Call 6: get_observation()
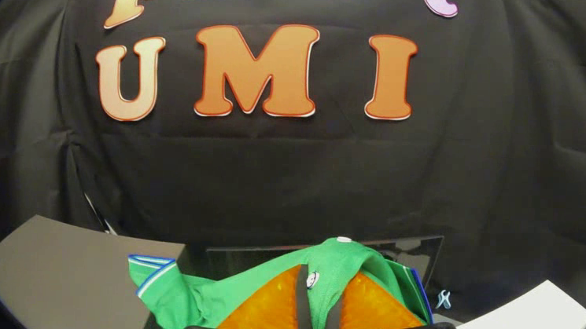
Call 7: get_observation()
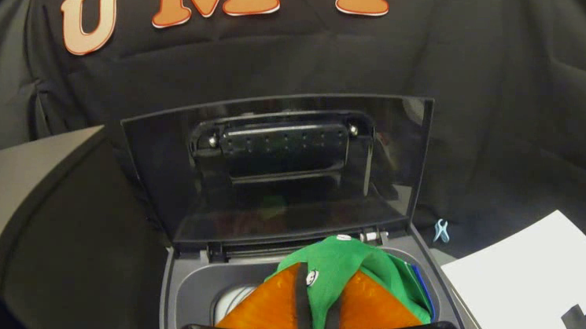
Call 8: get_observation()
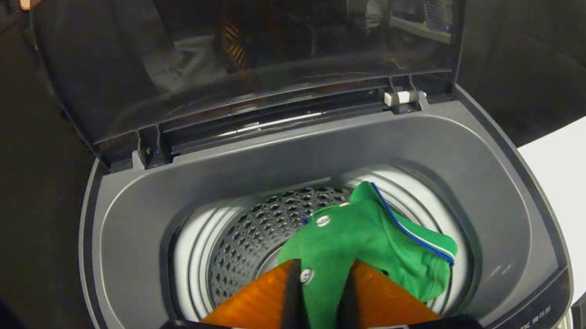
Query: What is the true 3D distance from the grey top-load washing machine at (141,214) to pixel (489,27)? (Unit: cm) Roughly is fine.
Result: 111
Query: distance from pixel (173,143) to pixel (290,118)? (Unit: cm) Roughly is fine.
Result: 13
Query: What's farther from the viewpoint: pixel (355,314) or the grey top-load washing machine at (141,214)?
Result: grey top-load washing machine at (141,214)
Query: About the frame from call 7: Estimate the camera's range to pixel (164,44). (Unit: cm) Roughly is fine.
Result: 61
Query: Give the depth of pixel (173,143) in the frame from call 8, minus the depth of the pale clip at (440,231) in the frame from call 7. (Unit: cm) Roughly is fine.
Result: -91
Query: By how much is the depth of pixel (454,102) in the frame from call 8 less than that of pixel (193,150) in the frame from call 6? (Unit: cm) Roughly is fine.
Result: 55
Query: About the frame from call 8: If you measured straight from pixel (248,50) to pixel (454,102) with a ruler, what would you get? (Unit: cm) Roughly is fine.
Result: 24
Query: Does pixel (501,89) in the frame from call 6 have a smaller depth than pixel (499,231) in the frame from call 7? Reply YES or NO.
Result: YES.
